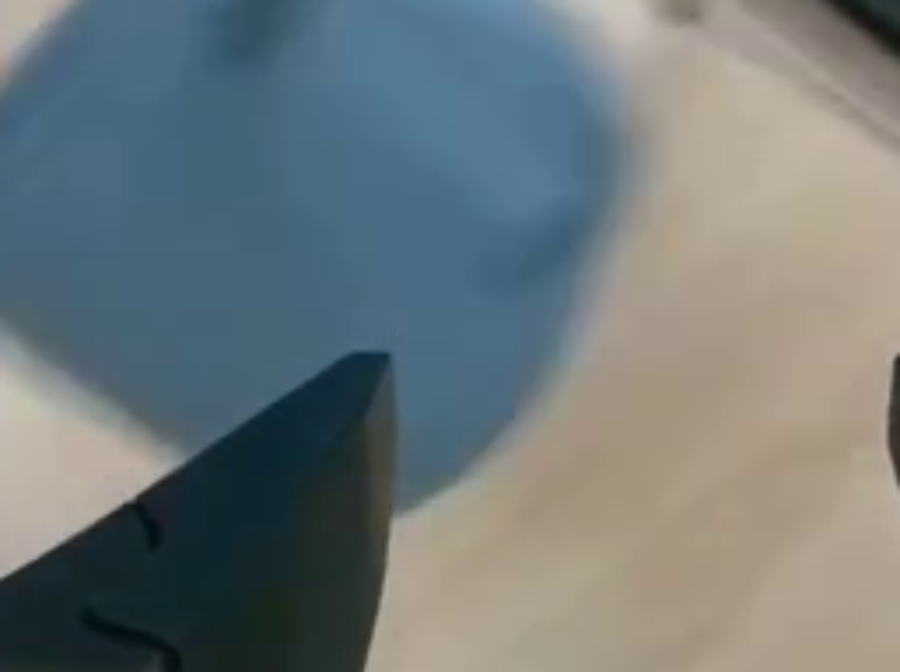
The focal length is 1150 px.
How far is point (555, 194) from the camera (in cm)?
15.4
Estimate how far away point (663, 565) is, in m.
0.288
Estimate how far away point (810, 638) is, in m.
0.275
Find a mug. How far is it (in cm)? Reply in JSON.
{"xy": [281, 183], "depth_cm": 15.3}
